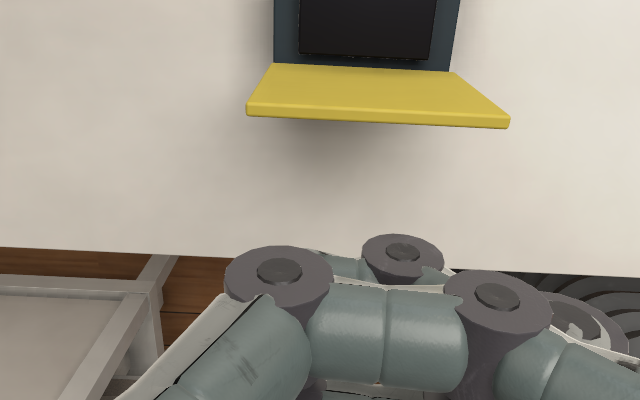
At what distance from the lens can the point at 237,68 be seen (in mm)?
411

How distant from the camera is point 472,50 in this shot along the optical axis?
402mm

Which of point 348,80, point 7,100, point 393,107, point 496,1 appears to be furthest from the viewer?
point 7,100

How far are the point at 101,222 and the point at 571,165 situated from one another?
480 millimetres

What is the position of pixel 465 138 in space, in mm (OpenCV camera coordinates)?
(139, -59, 436)

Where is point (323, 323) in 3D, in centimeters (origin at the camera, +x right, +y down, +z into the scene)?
(0.1, 1.8, 6.7)

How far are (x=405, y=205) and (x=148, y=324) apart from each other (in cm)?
92.2

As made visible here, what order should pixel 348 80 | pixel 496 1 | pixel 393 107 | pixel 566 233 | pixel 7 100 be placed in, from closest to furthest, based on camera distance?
pixel 393 107
pixel 348 80
pixel 496 1
pixel 7 100
pixel 566 233

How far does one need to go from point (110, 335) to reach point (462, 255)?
0.816 meters

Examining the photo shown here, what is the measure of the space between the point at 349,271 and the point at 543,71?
0.390 meters

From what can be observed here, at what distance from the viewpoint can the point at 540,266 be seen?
49.5cm

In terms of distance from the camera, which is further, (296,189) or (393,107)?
(296,189)

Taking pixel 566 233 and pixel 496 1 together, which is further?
pixel 566 233

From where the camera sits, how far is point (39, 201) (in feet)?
1.543

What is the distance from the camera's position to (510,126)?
43.0cm

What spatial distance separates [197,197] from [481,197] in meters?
0.289

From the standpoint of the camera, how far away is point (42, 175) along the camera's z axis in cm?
45.8

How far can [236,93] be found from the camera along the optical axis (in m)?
0.421

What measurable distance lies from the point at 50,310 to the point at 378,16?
3.529ft

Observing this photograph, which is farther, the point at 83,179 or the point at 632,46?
the point at 83,179

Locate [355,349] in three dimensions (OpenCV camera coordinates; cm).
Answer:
(0.5, 2.2, 6.7)

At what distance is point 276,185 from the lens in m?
0.459

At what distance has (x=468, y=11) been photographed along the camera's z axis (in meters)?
0.388
